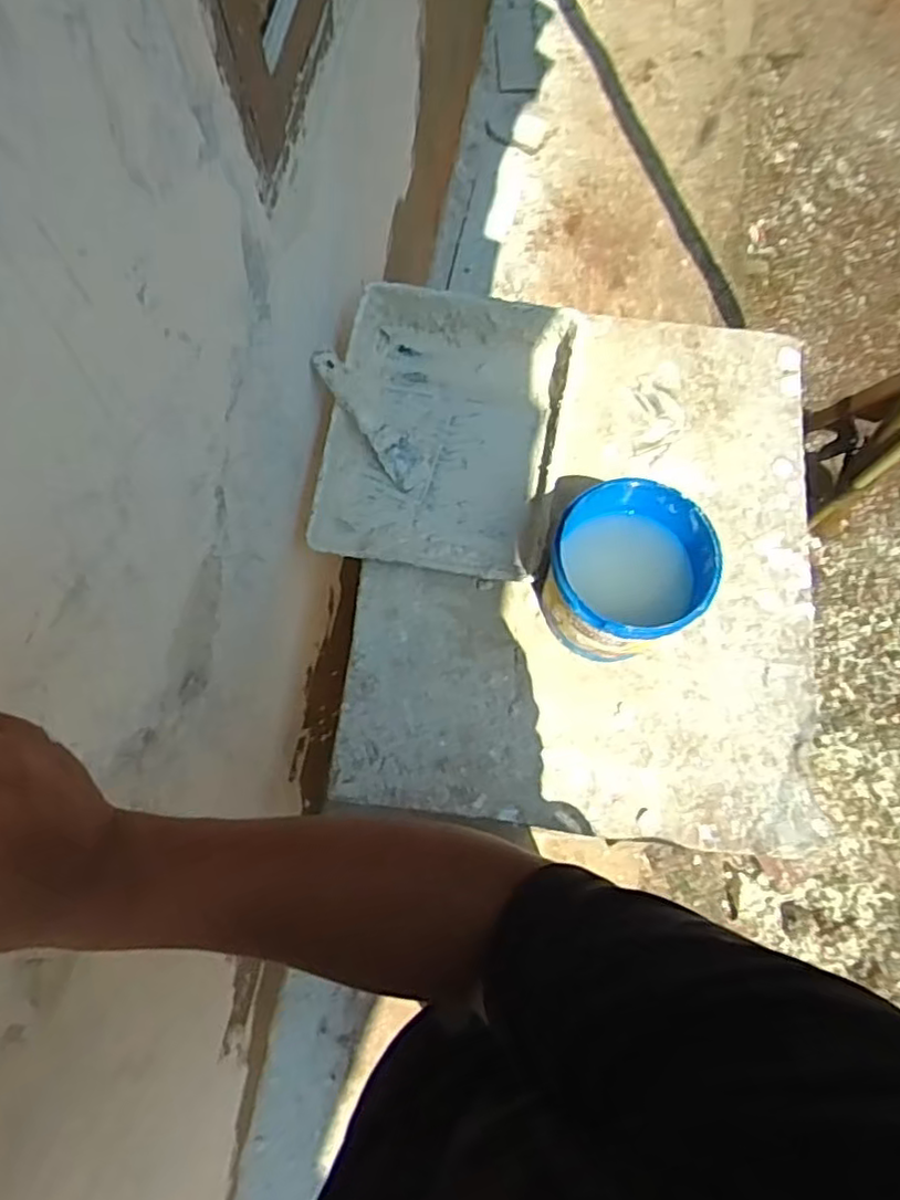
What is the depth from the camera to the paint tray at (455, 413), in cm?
89.6
